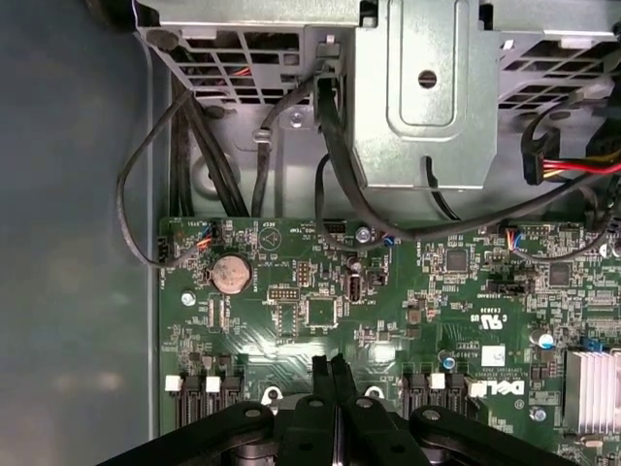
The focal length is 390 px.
### Is distance camera to the spot at pixel [455, 359] smaller than 10 inches?
Yep

### Can you tell how far the spot at pixel [291, 440] is from the camera (inches)? Answer in a sentence.
The spot at pixel [291, 440] appears at a camera distance of 3.5 inches.

### Distance of the spot at pixel [337, 422] from the lens (inches)? Answer in a sentence.
The distance from the camera to the spot at pixel [337, 422] is 4.3 inches.

### depth from camera for the spot at pixel [397, 258]
[inches] Answer in a sentence.
The depth of the spot at pixel [397, 258] is 8.3 inches.

### How far apart are the spot at pixel [42, 79] and the spot at pixel [504, 420] in real space, point to point (inches)? Answer in a sentence.
In the real scene, the spot at pixel [42, 79] and the spot at pixel [504, 420] are separated by 10.3 inches, point to point.

### How far into the scene is the spot at pixel [250, 321], counting from the camera (inches)? Answer in a sentence.
Measured from the camera, the spot at pixel [250, 321] is 8.3 inches away.

### Is the spot at pixel [504, 420] nearer to the camera than the spot at pixel [42, 79], or the other way round? Answer in a sentence.
When the spot at pixel [42, 79] and the spot at pixel [504, 420] are compared by distance to the camera, the closer is the spot at pixel [42, 79].

